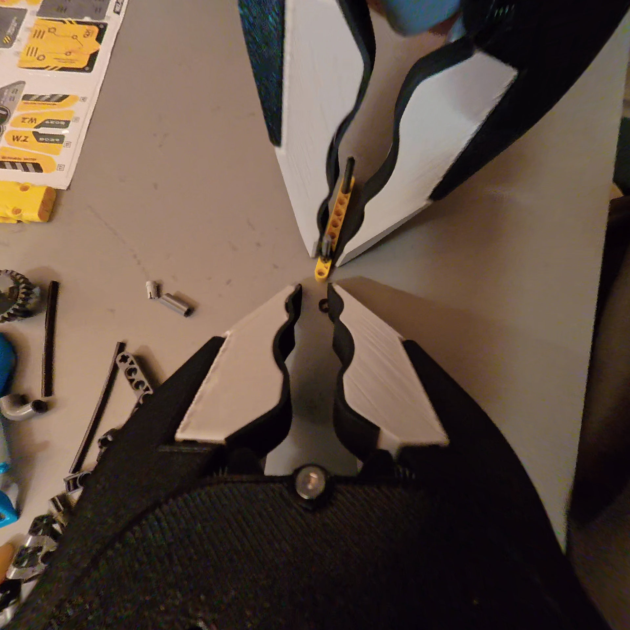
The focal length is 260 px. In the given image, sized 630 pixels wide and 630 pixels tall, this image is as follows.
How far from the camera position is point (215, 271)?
0.158 m

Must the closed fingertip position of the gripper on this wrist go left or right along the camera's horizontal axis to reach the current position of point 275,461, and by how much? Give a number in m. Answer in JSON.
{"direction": "left", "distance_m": 0.020}

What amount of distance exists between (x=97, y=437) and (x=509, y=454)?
0.177 metres

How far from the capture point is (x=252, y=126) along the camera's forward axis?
184mm

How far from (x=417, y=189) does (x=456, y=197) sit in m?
0.092

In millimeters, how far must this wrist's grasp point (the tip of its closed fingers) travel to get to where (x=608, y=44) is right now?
305

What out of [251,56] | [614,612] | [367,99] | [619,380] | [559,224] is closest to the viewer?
[251,56]

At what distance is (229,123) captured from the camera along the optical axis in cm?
18.4

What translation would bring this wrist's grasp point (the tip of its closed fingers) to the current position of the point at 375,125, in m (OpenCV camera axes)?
(0.042, -0.118, 0.033)

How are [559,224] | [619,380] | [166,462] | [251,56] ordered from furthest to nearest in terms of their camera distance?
[559,224]
[619,380]
[251,56]
[166,462]

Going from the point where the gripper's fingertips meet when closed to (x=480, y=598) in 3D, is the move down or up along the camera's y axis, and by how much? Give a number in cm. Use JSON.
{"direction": "down", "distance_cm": 5.6}

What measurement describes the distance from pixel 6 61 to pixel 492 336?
0.384m

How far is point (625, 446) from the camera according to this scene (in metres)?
0.125

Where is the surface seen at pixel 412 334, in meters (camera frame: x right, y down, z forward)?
(0.056, 0.011, 0.151)

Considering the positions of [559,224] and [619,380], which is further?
[559,224]

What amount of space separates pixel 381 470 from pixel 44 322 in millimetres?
193

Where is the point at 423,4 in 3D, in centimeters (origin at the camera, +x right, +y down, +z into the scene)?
(3.3, -9.3, 7.9)

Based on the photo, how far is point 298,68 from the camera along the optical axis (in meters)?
0.080

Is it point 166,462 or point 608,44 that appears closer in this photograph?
point 166,462

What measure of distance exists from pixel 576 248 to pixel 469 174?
0.421ft

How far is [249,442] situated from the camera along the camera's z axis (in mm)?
65

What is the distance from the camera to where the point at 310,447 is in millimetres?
137

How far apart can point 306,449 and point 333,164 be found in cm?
13.4

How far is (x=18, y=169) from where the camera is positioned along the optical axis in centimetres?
17.2

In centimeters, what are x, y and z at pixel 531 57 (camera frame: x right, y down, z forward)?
(5.6, -6.6, 6.8)

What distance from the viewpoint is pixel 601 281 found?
0.552 feet
